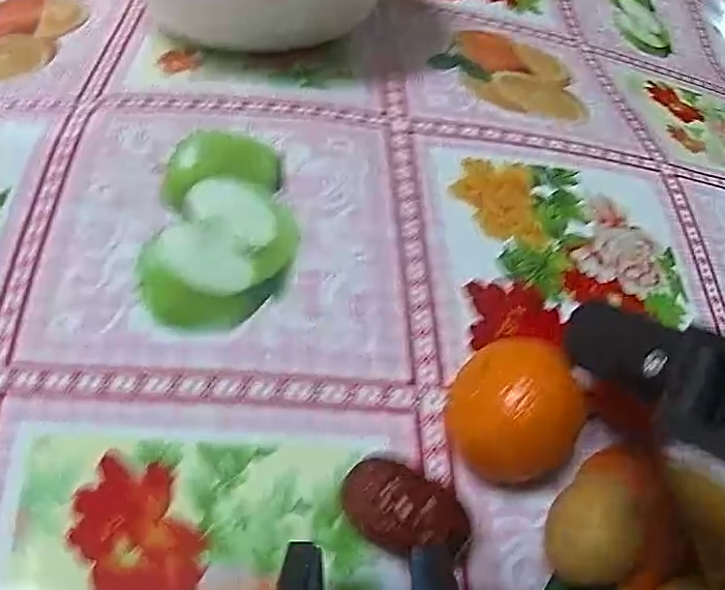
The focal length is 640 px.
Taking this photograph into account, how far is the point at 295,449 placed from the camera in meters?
0.157

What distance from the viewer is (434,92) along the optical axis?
0.268 metres

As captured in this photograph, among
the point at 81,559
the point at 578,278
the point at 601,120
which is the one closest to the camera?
the point at 81,559

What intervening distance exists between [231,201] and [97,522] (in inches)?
4.42

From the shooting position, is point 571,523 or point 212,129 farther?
point 212,129

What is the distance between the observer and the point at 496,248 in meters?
0.216

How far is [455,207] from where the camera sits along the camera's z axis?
8.83 inches

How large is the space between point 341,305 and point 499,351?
53 mm

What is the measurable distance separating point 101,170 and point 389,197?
0.331 feet

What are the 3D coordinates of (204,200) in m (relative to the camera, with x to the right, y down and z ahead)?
(-0.052, -0.032, 0.206)

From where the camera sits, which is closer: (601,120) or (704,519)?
(704,519)

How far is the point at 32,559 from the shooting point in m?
0.126

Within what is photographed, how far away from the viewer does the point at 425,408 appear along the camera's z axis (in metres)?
0.171

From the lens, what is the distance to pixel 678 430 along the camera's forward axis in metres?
0.086

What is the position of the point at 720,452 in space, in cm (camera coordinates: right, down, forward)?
(5.3, 2.1, 8.1)

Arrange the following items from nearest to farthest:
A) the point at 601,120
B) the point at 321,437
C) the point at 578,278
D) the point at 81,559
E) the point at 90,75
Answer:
the point at 81,559, the point at 321,437, the point at 578,278, the point at 90,75, the point at 601,120

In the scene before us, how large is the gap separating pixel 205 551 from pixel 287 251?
9.6cm

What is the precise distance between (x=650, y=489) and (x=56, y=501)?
162 mm

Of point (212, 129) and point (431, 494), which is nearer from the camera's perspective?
point (431, 494)

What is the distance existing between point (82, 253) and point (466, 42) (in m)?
0.223

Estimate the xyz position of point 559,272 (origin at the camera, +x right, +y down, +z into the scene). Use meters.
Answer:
(0.068, -0.009, 0.215)

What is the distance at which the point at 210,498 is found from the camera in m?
0.145

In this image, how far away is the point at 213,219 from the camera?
0.658ft
